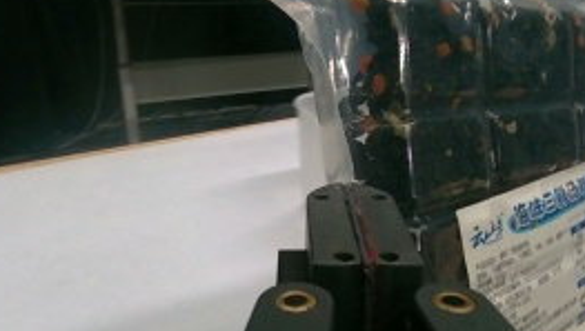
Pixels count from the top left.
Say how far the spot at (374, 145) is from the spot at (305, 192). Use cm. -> About 29.2 cm apart.
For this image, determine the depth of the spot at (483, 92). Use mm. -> Approximately 153 mm.
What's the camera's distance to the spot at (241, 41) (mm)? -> Somewhere near 1860 mm.
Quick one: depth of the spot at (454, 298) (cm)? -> Somewhere near 7.3 cm.
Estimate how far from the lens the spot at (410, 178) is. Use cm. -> That's 13.2 cm.
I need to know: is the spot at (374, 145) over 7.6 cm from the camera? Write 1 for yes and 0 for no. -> 1
